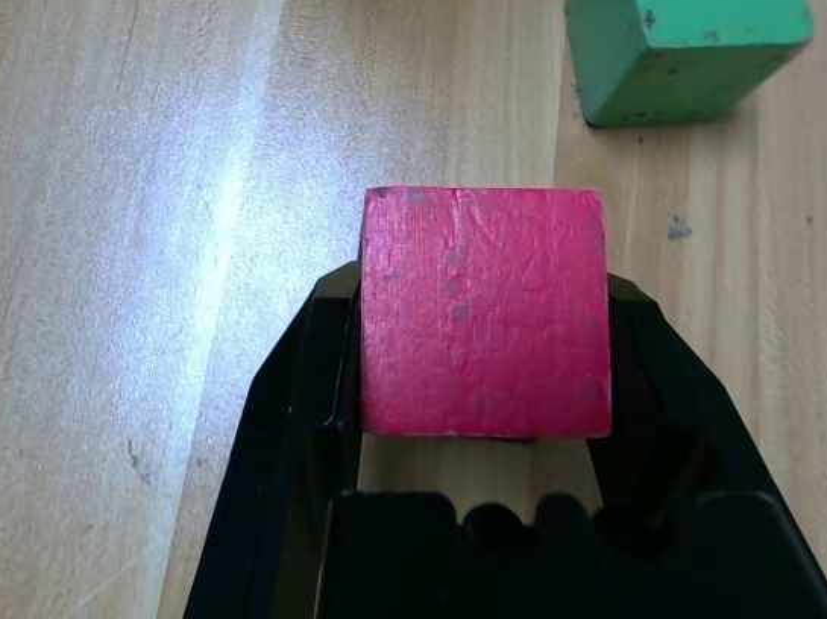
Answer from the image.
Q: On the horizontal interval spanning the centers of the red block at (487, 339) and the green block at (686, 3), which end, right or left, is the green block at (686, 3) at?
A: Right.
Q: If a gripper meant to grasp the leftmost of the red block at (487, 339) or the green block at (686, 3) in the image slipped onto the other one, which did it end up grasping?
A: The green block.
